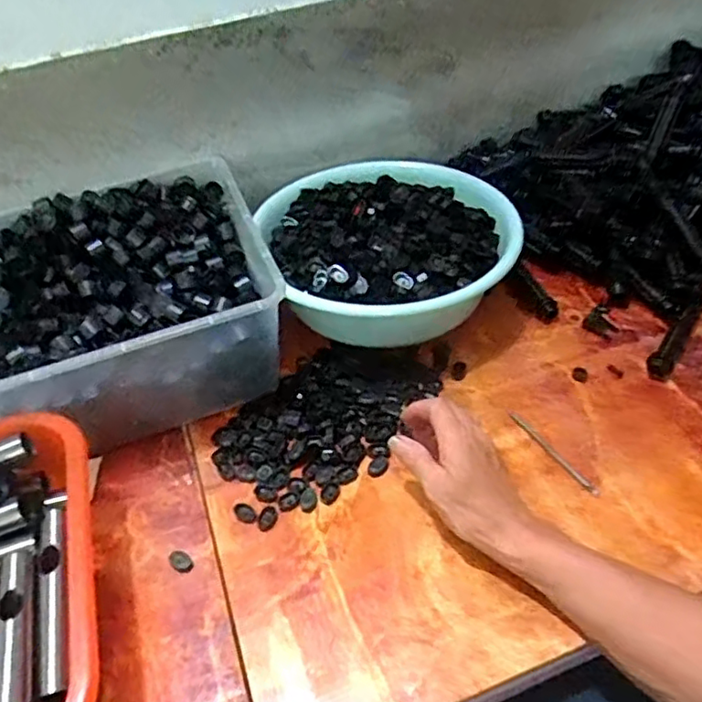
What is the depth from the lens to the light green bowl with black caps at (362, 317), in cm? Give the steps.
Opposite edges: (254, 224), (522, 224)
Physical span across the view: about 31.3 cm
Apparent span = 522 - 254 = 268 px
Focal length: about 630 px
Distance from the camera = focal length * physical span / apparent span = 630 * 31.3 / 268 = 73.6 cm
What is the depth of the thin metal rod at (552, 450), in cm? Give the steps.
Opposite edges: (511, 414), (596, 494)
Physical span across the view: about 11.0 cm
Apparent span = sqrt((596 - 511)^2 + (494 - 414)^2) = 117 px
Distance from the camera = focal length * physical span / apparent span = 630 * 11.0 / 117 = 59.2 cm
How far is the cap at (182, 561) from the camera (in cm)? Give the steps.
Opposite edges: (168, 561), (193, 561)
Physical span across the view: about 2.1 cm
Apparent span = 193 - 168 = 25 px
Distance from the camera = focal length * physical span / apparent span = 630 * 2.1 / 25 = 52.9 cm
